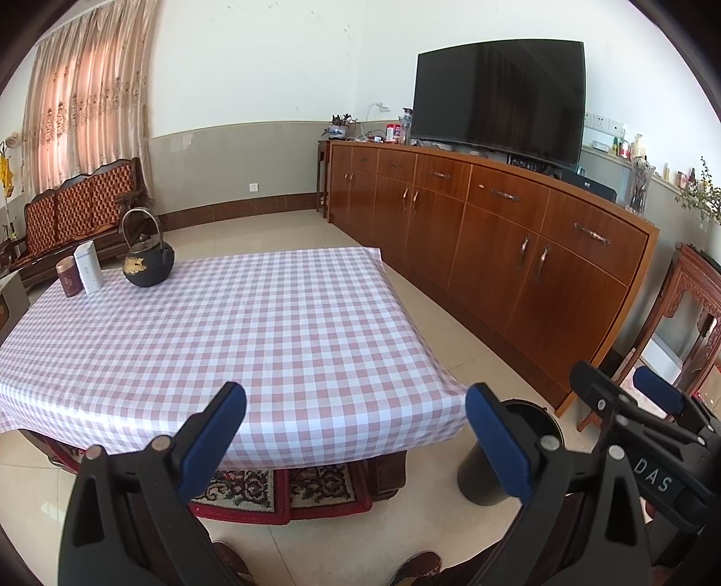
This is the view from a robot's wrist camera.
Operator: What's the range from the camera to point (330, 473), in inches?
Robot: About 21.9 inches.
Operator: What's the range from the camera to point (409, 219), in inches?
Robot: About 55.9 inches.
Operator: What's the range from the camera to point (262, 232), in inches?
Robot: About 86.2 inches.
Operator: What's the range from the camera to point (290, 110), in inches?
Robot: About 85.0 inches.
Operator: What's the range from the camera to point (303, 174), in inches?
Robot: About 101.7 inches.
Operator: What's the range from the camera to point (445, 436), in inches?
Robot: About 15.6 inches.
